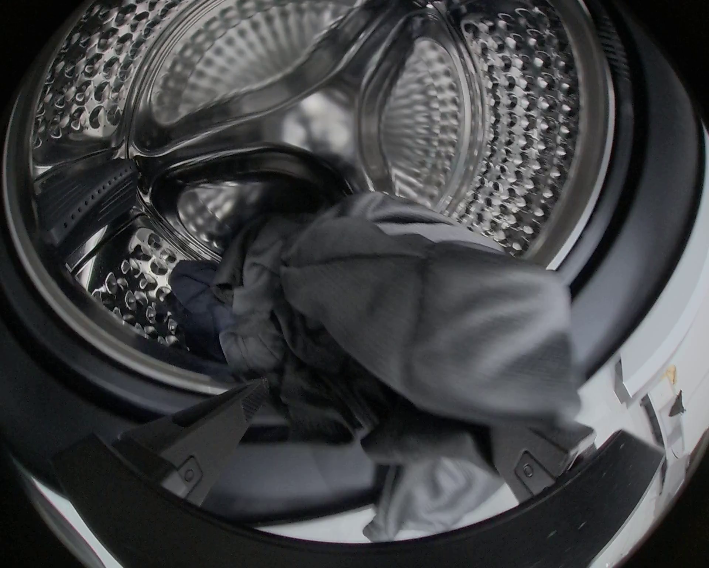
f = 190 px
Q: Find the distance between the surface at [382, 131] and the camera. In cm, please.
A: Roughly 19.6 cm from the viewpoint.
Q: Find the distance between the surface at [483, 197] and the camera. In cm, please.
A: Roughly 24.7 cm from the viewpoint.
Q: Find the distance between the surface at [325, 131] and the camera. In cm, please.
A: Roughly 17.1 cm from the viewpoint.
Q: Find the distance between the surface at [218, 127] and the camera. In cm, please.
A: Roughly 14.5 cm from the viewpoint.
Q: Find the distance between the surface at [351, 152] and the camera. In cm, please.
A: Roughly 19.5 cm from the viewpoint.
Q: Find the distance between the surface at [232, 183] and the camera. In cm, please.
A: Roughly 20.1 cm from the viewpoint.
